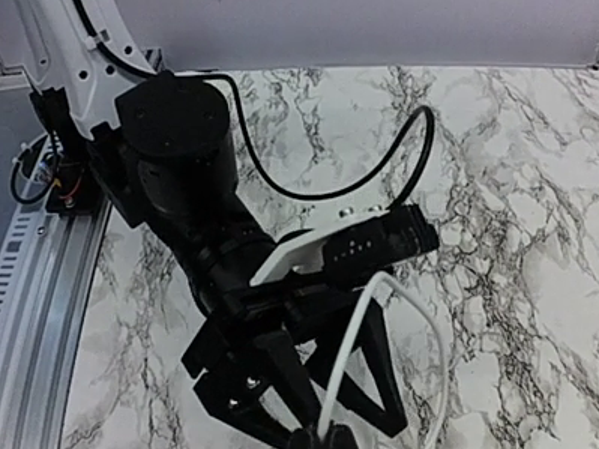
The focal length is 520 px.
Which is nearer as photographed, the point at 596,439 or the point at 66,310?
the point at 596,439

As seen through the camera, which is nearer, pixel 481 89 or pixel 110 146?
pixel 110 146

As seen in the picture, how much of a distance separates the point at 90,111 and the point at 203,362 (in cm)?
17.0

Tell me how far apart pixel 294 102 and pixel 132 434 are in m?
0.437

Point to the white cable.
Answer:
(340, 365)

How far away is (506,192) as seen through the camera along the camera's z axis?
54.3cm

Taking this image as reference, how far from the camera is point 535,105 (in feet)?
2.070

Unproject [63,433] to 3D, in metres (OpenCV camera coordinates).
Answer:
(-0.207, 0.186, 0.402)

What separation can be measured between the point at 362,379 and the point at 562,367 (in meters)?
0.187

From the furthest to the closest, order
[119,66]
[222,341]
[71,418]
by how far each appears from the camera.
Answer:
[71,418], [119,66], [222,341]

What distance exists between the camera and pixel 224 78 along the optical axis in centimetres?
62.0

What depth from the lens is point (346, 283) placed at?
251 millimetres

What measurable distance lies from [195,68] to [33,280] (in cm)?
42.3

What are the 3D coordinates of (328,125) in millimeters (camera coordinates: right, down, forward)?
(35, -120, 622)

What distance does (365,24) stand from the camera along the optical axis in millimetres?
711

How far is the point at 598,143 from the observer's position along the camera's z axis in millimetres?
583

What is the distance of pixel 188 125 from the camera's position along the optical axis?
0.833ft

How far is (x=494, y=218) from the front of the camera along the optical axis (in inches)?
20.59
